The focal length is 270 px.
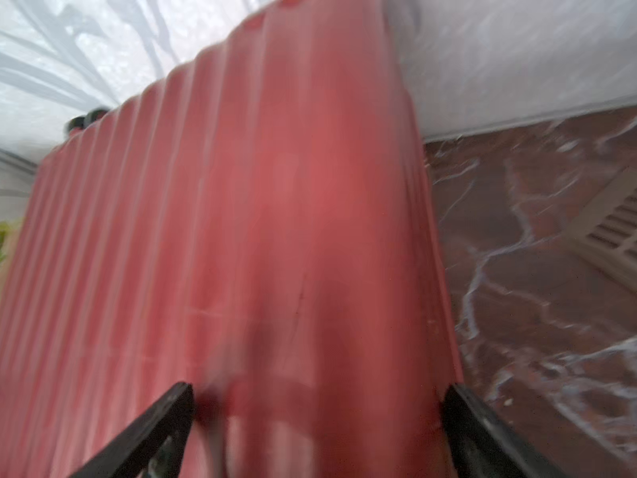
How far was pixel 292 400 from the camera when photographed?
0.298ft

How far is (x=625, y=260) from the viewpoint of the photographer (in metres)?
0.222

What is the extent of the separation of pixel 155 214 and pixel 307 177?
0.103m

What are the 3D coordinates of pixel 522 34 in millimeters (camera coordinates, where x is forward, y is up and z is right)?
(254, 178, 190)

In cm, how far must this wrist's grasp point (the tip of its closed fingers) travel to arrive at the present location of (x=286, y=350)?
1.8

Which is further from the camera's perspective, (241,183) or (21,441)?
(21,441)

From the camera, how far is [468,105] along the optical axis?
1.057 ft

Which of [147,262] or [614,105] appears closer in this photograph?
[147,262]

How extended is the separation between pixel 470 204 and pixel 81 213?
373 millimetres

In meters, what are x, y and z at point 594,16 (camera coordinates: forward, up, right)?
(0.234, 0.178, 0.237)

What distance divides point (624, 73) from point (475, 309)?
10.31 inches

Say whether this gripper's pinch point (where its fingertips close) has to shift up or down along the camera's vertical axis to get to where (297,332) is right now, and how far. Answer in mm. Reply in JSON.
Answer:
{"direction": "up", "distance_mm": 20}

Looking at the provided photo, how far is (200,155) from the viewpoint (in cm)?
14.8

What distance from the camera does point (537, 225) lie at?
275 mm

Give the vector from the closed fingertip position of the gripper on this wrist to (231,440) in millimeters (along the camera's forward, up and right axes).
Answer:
(0, -16, -31)

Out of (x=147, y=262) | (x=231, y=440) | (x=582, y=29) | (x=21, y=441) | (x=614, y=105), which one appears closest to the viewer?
(x=231, y=440)

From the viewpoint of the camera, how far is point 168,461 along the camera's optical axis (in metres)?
0.081

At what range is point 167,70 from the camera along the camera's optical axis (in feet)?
1.114

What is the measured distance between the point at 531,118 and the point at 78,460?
0.468 m

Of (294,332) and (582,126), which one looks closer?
(294,332)

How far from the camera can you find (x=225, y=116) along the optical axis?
14.3 cm

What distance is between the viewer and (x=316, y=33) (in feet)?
0.411

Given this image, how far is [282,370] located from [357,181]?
69 mm

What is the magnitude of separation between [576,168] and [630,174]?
0.122ft

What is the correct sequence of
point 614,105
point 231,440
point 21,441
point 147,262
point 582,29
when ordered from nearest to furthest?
point 231,440 → point 147,262 → point 21,441 → point 582,29 → point 614,105

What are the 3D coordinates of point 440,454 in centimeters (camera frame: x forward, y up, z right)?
(8.7, -6.5, 4.0)

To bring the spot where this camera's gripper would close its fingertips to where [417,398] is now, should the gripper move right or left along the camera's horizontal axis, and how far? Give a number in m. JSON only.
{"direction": "right", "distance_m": 0.032}
